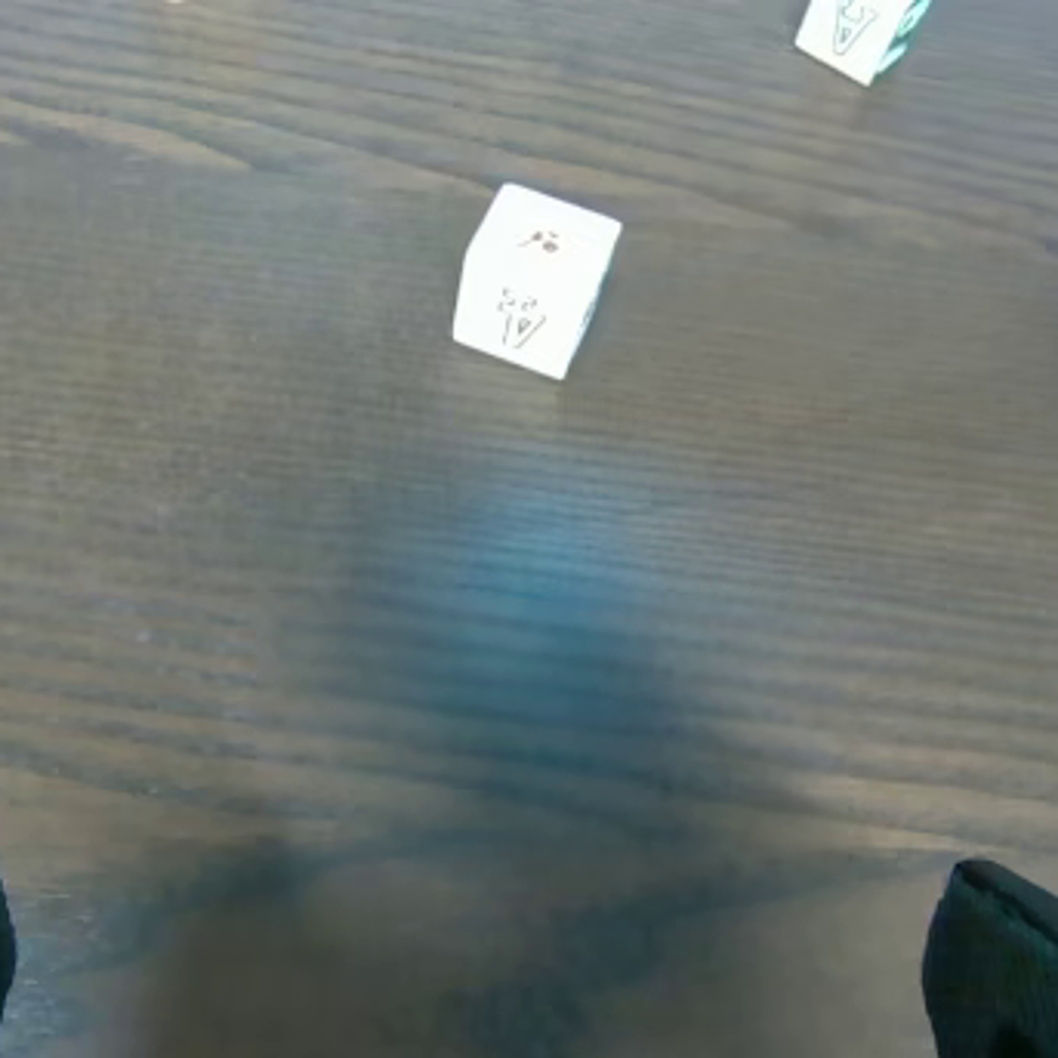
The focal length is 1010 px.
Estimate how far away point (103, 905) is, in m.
0.176
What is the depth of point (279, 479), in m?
0.226
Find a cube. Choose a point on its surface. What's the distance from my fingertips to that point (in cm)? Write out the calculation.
Where the fingertips would meet: pixel (452, 911), depth ≈ 9.5 cm
Cube: pixel (547, 242), depth ≈ 23.1 cm
Forward = object depth - fingertip depth = 23.1 - 9.5 = 13.6 cm
Right of the fingertips ≈ 2.1 cm
Down from the fingertips ≈ -10.6 cm
Total distance = √(forward² + right² + down²) = √(13.6² + 2.1² + (-10.6)²) = 17.4 cm
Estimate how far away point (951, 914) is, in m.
0.092
